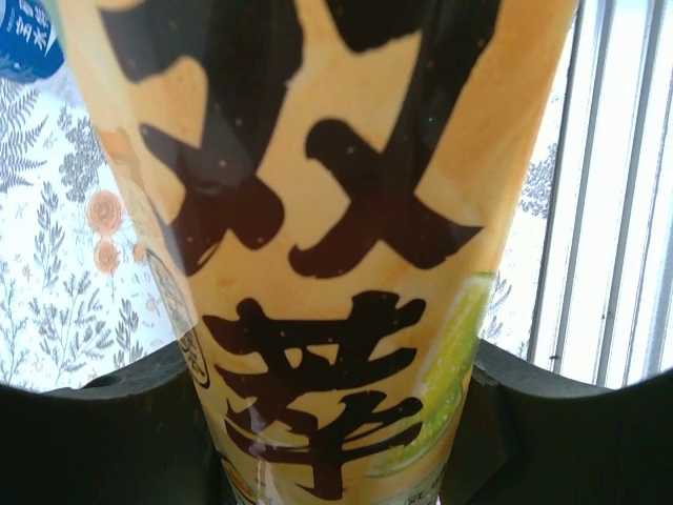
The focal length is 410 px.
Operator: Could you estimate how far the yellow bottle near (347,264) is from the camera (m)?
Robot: around 0.054 metres
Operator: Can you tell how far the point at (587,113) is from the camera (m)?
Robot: around 0.287 metres
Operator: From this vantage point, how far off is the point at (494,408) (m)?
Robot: around 0.071 metres
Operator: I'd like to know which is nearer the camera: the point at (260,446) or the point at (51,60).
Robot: the point at (260,446)
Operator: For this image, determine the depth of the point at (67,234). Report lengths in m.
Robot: around 0.396 metres
